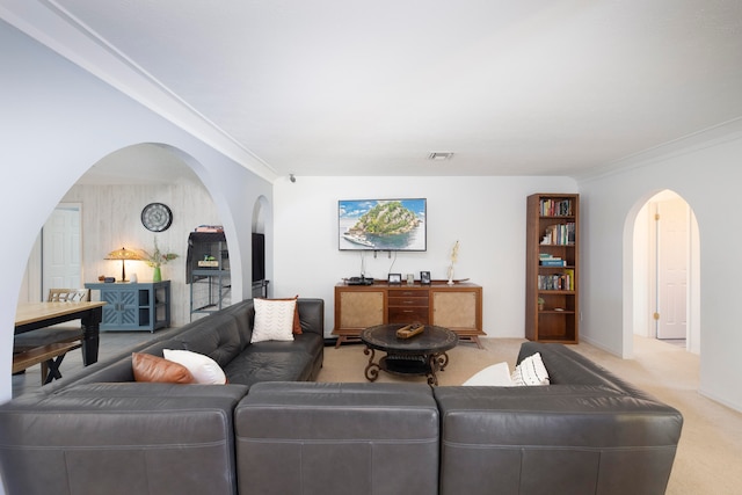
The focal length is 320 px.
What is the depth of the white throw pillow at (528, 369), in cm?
170.7
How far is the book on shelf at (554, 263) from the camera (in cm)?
447.3
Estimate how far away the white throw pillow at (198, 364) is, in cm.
177.1
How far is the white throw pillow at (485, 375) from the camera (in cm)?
167.8
